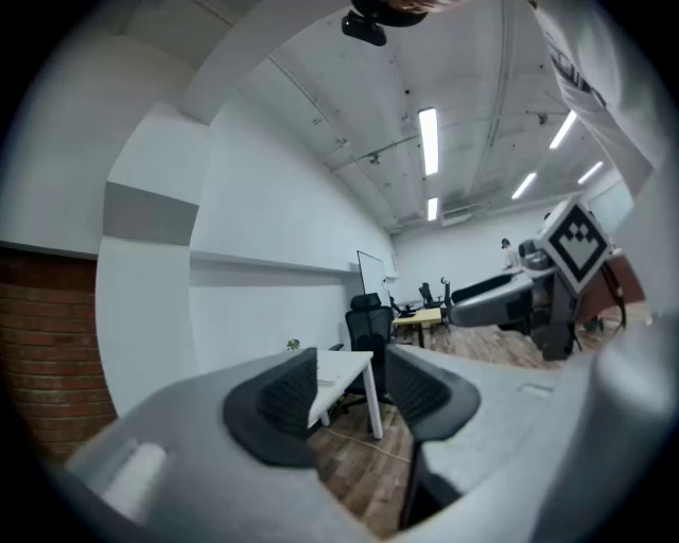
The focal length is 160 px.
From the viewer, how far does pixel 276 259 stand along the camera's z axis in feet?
3.378

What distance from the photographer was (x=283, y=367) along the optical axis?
6.9 centimetres

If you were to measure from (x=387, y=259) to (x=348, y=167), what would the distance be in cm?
235.4

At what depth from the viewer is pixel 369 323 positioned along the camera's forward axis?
159.6 cm

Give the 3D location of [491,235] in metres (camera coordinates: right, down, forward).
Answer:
(4.195, -1.014, 3.544)

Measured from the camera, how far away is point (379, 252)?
10.818 feet

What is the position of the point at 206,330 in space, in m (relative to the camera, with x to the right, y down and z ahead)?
(-0.748, 0.320, 0.676)

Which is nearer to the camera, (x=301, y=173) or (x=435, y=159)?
(x=301, y=173)

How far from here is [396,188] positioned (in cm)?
296.0

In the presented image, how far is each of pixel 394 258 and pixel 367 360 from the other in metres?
4.005

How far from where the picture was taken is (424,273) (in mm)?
4349

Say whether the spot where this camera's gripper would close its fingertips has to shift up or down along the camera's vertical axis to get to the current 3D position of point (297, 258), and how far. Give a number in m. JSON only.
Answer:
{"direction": "up", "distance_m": 0.156}

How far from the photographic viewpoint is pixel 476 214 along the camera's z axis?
3672mm

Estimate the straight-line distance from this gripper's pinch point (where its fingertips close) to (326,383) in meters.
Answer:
0.708

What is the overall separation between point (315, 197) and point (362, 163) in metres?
1.054

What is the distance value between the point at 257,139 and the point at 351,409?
2.582 meters

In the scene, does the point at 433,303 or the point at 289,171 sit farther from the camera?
the point at 433,303

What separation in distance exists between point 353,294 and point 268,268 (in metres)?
1.320

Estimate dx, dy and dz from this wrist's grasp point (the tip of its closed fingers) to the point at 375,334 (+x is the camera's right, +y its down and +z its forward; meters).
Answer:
(0.300, 0.587, 1.425)

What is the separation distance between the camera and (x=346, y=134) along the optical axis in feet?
5.457

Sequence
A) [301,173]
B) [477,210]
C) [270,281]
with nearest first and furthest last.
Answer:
[270,281] → [301,173] → [477,210]

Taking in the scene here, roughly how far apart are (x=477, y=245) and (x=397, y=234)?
243.8 cm

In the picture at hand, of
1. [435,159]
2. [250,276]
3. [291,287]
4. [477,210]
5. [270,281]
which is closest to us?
[250,276]

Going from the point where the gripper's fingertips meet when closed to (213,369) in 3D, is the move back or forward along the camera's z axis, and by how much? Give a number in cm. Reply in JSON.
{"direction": "forward", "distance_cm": 53.0}

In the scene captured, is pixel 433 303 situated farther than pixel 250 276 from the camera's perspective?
Yes

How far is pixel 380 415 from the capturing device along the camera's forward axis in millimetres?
1092

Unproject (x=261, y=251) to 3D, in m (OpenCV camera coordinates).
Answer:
(-0.523, -0.123, 0.935)
